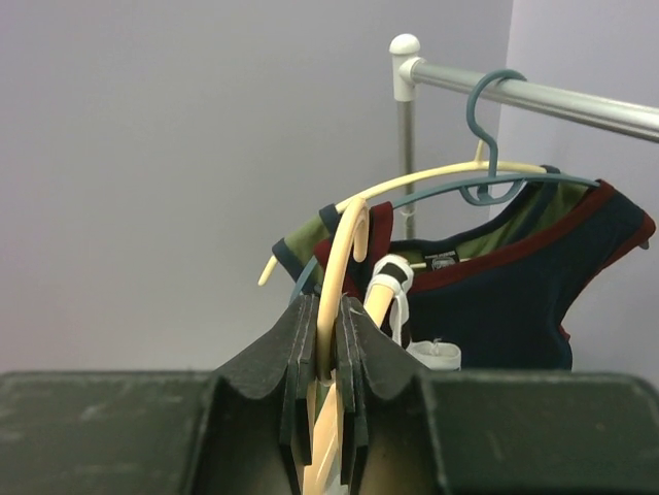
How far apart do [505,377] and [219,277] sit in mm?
619

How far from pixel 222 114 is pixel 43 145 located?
19.8 centimetres

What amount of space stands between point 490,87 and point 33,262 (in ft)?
1.784

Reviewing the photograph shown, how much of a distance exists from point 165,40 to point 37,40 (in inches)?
4.66

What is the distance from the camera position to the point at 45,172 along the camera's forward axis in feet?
1.476

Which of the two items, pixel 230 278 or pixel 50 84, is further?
pixel 230 278

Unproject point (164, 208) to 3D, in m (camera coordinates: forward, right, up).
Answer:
(0.530, -0.214, 0.049)

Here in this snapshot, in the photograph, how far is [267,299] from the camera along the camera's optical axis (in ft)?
2.257

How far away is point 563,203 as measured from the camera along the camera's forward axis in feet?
1.328

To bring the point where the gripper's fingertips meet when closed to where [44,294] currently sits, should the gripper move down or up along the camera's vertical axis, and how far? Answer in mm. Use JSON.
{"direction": "down", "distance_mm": 44}

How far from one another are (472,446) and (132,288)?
0.611 m

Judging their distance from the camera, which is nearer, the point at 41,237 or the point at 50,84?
the point at 50,84

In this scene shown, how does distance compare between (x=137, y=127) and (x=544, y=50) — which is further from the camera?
(x=544, y=50)

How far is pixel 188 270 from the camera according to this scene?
59.4 cm

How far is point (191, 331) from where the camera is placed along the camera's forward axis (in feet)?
2.143

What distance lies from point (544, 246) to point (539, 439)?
430 mm

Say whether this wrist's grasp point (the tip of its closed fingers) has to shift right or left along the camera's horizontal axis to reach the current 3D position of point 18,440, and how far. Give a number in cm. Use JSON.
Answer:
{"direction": "left", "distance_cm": 2.0}

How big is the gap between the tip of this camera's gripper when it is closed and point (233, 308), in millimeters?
546

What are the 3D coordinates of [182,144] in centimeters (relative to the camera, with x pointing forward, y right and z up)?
(49.9, -17.9, 12.5)

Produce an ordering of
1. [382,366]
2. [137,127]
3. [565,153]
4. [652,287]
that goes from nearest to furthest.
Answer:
[382,366] → [137,127] → [652,287] → [565,153]

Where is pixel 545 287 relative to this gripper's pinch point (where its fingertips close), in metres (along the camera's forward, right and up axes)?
(0.277, 0.234, -0.025)

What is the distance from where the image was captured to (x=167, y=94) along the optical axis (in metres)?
0.464

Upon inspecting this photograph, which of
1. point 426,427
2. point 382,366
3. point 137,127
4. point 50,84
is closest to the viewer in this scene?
point 426,427

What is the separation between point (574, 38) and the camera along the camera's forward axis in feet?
1.814

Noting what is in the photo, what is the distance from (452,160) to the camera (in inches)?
28.13

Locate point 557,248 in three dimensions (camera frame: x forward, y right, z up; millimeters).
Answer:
(408, 234, -2)

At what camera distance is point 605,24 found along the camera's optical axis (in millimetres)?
513
